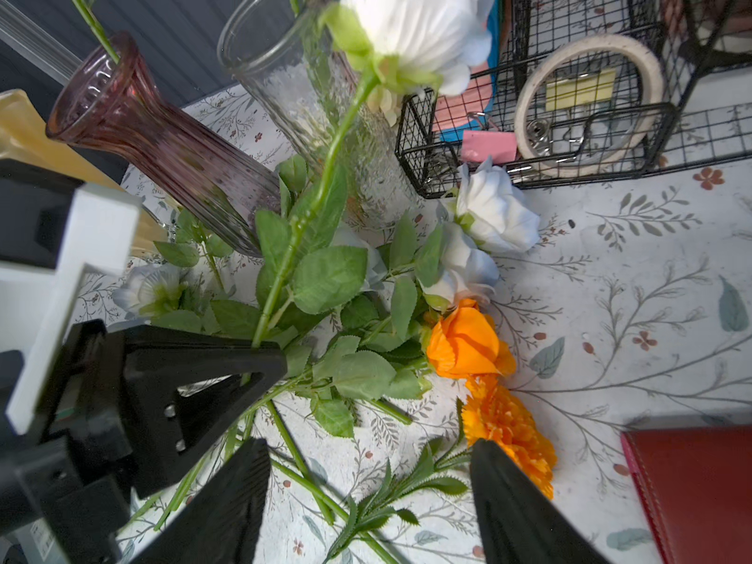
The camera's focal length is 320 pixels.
> Would it be wrong to deny that the orange rose @ <466, 349> is to the left of the dark red wallet @ <738, 488>, from the camera's perspective?
Yes
> Viewing this photo on a small screen that starts at the top and scrolls down, which of the orange rose @ <466, 349> or the dark red wallet @ <738, 488> comes into view last?
The dark red wallet
> Suppose the right side of the image were blacked out. Would the marigold @ <497, 418> be hidden?
Yes
> Taking x to grow rightward, would the offset dx = x_object - x_centre for the marigold @ <497, 418> be negative or positive?
Positive
> When the orange rose @ <466, 349> and the dark red wallet @ <738, 488> are slid together sideways, which edge of the orange rose @ <466, 349> makes contact, left or right?
Right
